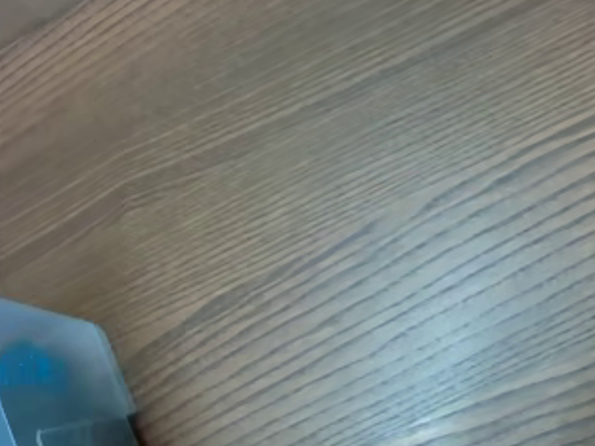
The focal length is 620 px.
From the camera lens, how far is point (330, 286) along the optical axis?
0.384 m

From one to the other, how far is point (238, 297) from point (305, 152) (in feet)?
0.339

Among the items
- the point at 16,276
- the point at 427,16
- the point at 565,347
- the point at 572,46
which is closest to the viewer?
the point at 565,347

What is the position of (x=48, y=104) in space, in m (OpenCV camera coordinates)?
(-0.183, -0.087, 0.490)

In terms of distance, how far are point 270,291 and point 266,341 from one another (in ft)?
0.103

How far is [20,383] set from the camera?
1.068ft

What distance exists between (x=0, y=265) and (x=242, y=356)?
203mm

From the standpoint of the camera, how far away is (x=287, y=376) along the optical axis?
380mm

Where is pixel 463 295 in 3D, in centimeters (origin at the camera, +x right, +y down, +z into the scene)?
(9.8, 4.3, 35.4)

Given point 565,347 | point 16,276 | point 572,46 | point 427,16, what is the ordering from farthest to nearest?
point 16,276
point 427,16
point 572,46
point 565,347

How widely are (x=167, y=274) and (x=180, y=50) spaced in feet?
0.528

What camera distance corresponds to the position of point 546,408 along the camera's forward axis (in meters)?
0.325

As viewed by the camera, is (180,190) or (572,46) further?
(180,190)

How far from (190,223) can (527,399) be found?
0.793 ft

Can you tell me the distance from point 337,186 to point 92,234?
0.588 feet

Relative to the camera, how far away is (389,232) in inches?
14.90

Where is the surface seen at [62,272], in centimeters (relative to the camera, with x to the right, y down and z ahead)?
(-16.3, 3.6, 45.3)

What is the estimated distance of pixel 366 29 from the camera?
1.363ft

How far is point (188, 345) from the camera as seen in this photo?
1.334ft

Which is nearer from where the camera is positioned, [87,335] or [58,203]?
[87,335]

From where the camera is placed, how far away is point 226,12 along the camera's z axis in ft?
1.494

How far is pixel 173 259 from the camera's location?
42.5 cm

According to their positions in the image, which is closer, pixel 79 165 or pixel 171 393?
pixel 171 393
